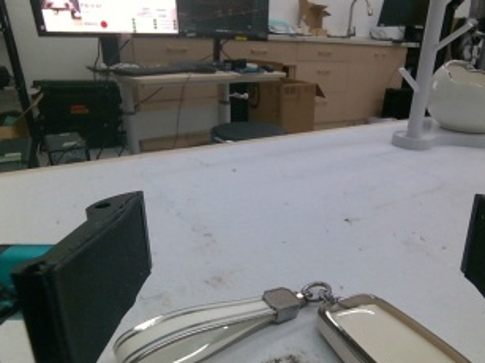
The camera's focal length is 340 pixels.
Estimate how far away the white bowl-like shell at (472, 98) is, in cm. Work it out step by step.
True size ≈ 10.3 cm
Edge pixels: (457, 130), (484, 73)
Size in pixels = sqrt((484 - 457)^2 + (130 - 73)^2) = 63 px
Distance = focal length * true size / size in pixels = 340 * 10.3 / 63 = 55.6 cm
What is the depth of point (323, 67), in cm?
282.7
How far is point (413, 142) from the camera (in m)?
0.493
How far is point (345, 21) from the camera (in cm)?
324.6
